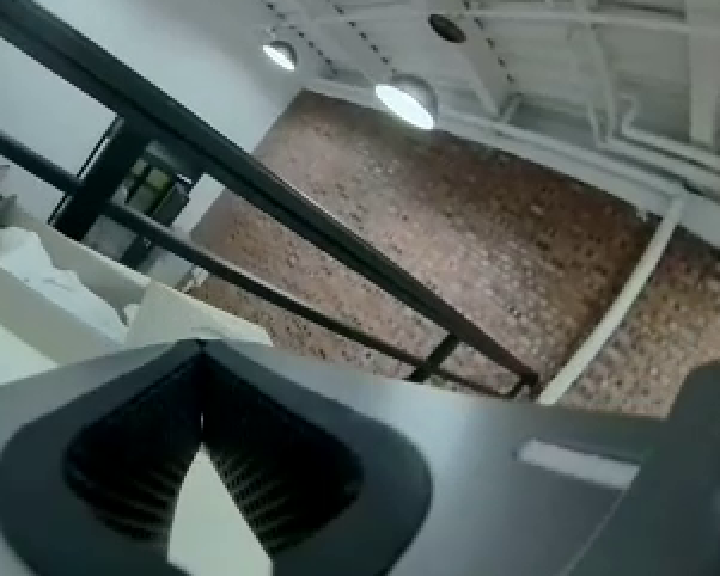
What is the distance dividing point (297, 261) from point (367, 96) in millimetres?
2605

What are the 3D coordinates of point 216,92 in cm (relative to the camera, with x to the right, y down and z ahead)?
(-228.7, -334.0, 527.0)

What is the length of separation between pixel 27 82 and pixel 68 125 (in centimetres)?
100.9

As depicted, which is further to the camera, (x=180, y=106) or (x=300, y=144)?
(x=300, y=144)

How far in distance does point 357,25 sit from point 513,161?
256.0cm

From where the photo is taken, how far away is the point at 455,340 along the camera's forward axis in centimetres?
164.1

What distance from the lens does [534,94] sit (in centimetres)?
342.5

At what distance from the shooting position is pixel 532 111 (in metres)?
3.566

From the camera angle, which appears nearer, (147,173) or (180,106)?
(180,106)

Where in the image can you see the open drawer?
(10, 264)

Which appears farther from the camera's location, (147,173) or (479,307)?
(147,173)

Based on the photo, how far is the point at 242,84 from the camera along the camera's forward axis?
5467 mm

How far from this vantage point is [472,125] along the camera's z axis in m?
3.799

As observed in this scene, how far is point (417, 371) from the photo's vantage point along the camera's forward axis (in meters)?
1.658

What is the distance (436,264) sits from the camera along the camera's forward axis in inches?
144.93

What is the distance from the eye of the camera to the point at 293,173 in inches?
213.21

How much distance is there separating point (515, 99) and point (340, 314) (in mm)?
2864

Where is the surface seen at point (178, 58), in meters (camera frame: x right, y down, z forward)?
(-2.723, -3.683, 4.529)
